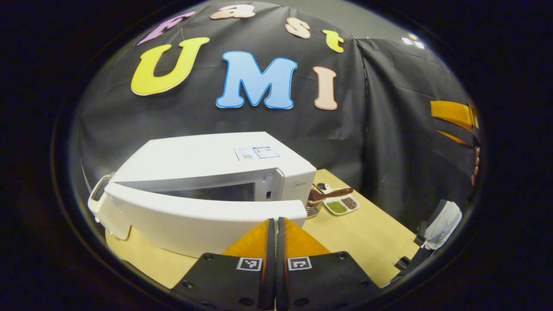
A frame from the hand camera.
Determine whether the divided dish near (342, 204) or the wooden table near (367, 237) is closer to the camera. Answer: The wooden table, by the look of it.
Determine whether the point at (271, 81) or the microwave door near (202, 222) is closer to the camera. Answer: The microwave door near (202, 222), by the look of it.
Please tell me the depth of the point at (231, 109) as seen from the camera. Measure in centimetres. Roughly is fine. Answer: Somewhere near 52 cm.
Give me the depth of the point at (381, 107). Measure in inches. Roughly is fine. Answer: It's about 26 in away.
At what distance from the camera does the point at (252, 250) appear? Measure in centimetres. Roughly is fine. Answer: Estimated at 8 cm.
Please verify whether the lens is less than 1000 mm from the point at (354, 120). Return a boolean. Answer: True
